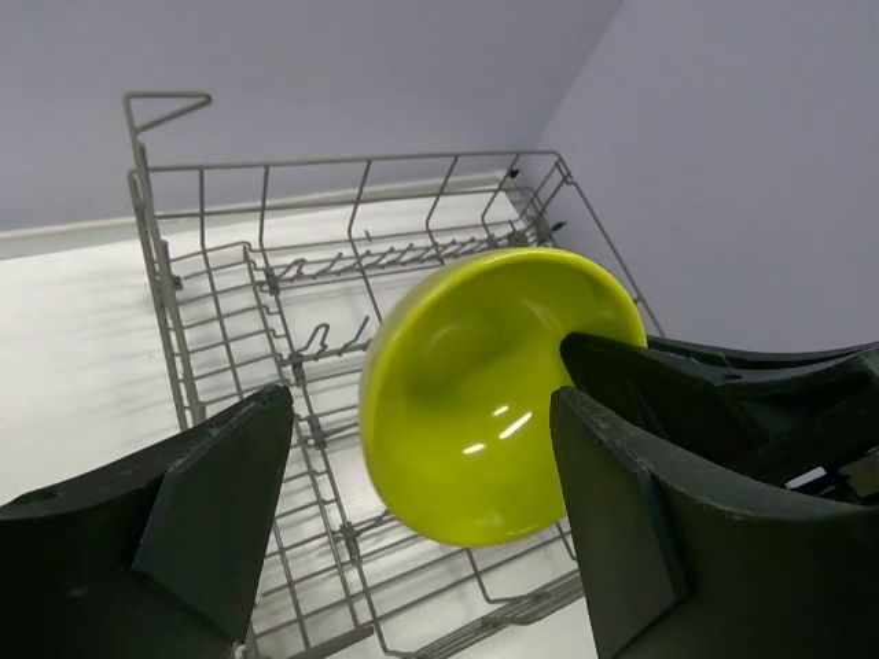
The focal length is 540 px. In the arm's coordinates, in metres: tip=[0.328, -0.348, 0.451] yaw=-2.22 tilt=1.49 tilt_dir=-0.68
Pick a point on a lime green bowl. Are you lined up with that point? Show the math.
Lime green bowl: at (462, 374)
Where the gripper would land if lowered vertically: (384, 451)
Error right in the image: about 0.034 m
Error up in the image: about 0.045 m
Image right, in the arm's axes = (cos(yaw), sin(yaw)) = (cos(-2.22), sin(-2.22)) = (-0.605, -0.797)
Image up, in the arm's axes = (-sin(yaw), cos(yaw)) = (0.797, -0.605)
Move = error right * image right + error up * image up = 0.034 * (-0.605, -0.797) + 0.045 * (0.797, -0.605) = (0.015, -0.054) m
Target = tip + move = (0.328, -0.348) + (0.015, -0.054) = (0.343, -0.402) m
Distance to move = sqrt(0.015^2 + (-0.054)^2) = 0.056 m
Lined up (within 0.02 m)? 0.056 >= 0.02, so no
